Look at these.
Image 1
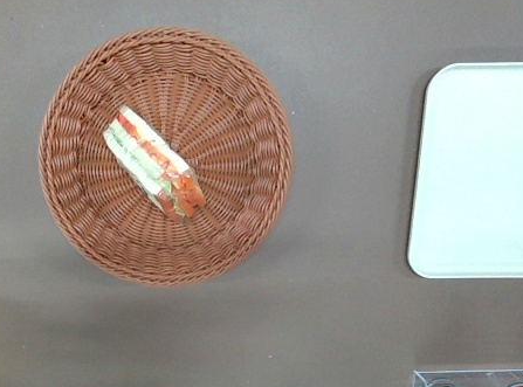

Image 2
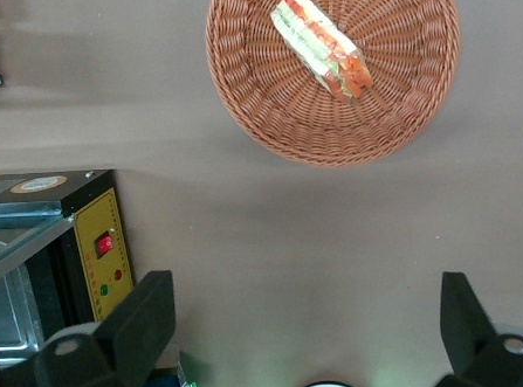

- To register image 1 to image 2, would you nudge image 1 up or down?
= up
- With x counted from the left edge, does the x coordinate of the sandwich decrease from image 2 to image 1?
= yes
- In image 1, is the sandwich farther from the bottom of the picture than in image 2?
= no
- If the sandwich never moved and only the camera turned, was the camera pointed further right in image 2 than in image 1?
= no
